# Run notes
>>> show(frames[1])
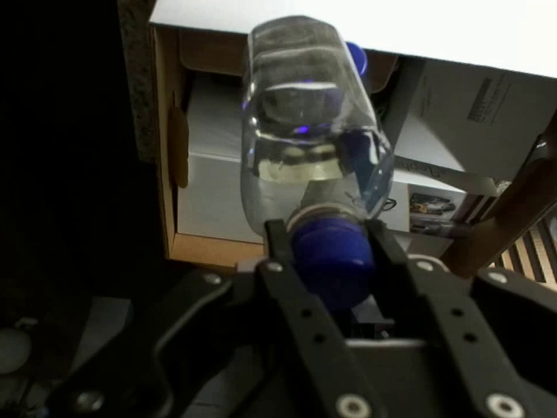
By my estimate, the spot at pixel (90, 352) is two hundred ninety-five centimetres from the camera.
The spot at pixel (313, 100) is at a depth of eighteen centimetres.
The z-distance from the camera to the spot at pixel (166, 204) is forty-six centimetres.
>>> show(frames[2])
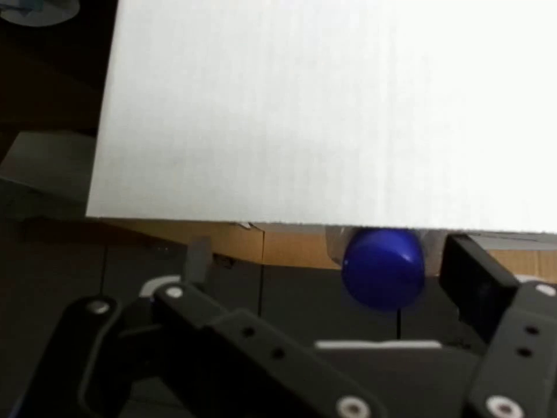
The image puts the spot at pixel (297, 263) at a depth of forty-eight centimetres.
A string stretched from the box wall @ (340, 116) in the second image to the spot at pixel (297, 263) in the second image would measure thirty-two centimetres.
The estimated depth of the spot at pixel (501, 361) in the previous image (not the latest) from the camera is eight centimetres.
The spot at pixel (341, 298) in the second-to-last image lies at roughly fifteen centimetres from the camera.
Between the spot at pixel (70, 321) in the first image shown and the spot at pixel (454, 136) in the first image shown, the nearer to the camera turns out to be the spot at pixel (454, 136) in the first image shown.
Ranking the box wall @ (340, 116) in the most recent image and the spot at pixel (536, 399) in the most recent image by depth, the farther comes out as the box wall @ (340, 116) in the most recent image.
